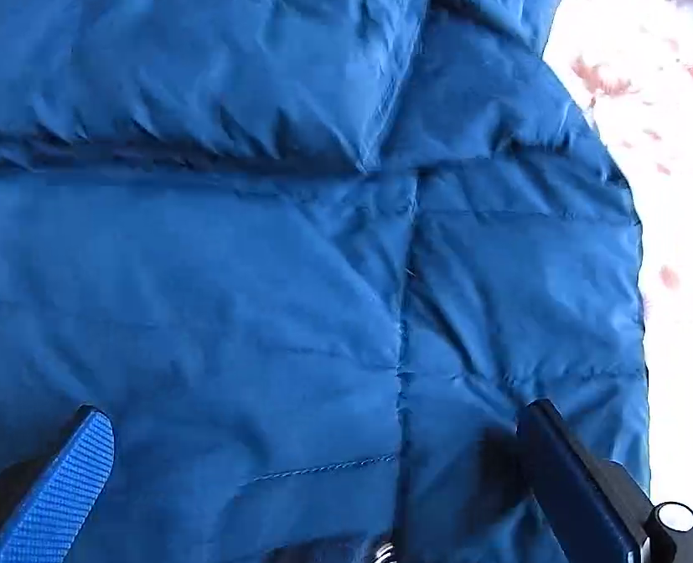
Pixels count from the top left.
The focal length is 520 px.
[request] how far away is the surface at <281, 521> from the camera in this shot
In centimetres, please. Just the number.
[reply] 10.4
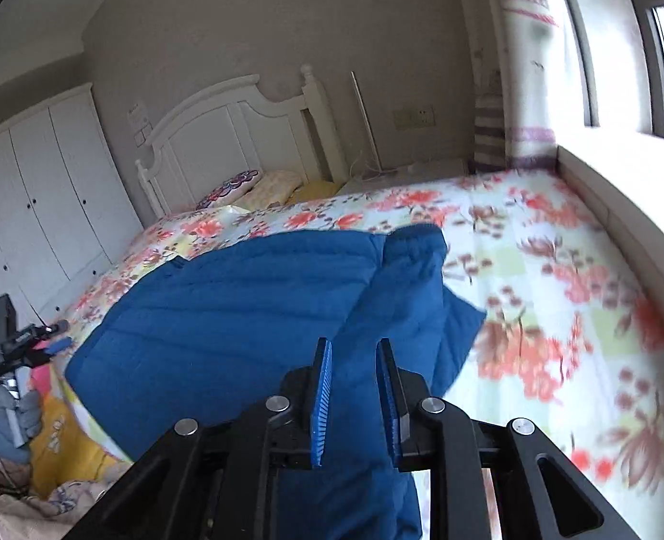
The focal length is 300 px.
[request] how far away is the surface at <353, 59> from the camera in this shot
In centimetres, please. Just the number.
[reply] 100.6
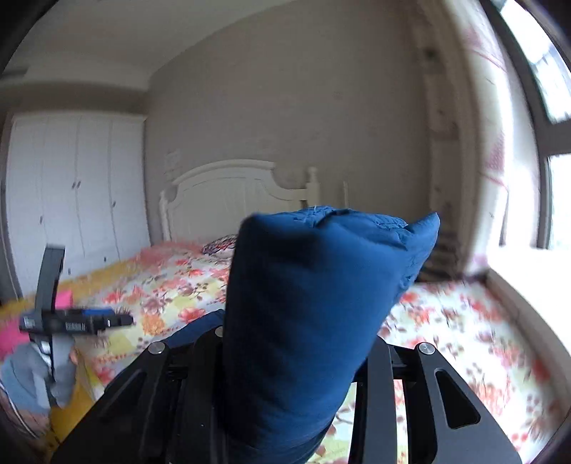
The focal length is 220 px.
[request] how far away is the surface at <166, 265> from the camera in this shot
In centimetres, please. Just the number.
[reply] 65.5
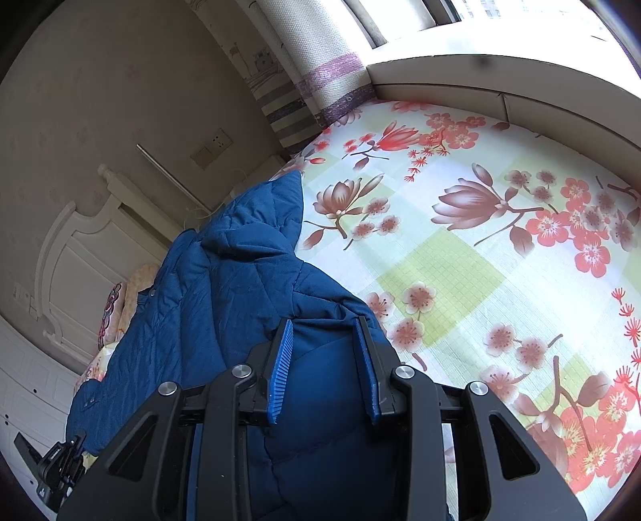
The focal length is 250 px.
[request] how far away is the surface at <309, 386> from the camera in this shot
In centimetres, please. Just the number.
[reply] 11.0
